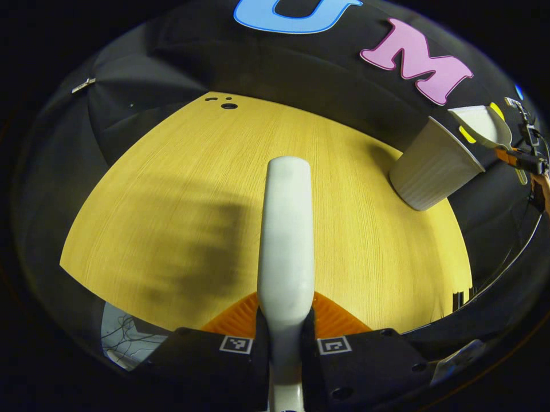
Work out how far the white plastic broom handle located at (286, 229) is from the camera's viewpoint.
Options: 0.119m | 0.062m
0.119m
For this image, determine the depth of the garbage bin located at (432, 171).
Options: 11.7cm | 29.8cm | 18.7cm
29.8cm
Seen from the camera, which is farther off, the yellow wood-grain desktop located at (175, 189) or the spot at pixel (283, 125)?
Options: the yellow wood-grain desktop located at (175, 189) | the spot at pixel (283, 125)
the spot at pixel (283, 125)
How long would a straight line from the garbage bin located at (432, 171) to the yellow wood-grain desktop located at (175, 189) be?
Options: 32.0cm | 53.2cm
53.2cm
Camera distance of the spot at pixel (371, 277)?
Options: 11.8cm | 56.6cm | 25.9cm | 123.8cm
25.9cm
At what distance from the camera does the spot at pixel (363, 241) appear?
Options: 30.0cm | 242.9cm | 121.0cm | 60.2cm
30.0cm
